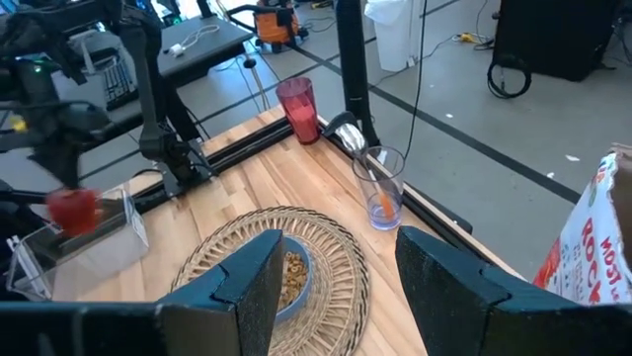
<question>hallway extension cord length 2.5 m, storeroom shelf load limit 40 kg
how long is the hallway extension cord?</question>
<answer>The hallway extension cord is 2.5 m long.</answer>
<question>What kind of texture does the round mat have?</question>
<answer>It has a woven, wicker-like texture.</answer>
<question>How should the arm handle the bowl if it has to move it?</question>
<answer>Grip it firmly by the rim and keep it level so the contents don't spill.</answer>
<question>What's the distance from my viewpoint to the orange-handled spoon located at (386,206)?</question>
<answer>56.5 centimetres</answer>
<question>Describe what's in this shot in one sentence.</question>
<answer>A gripper's dark jaws reach over a wooden table with a bowl of brown food bits on a round mat, a red cup and a clear cup holding a utensil, with a robot arm at the left and a box at the right.</answer>
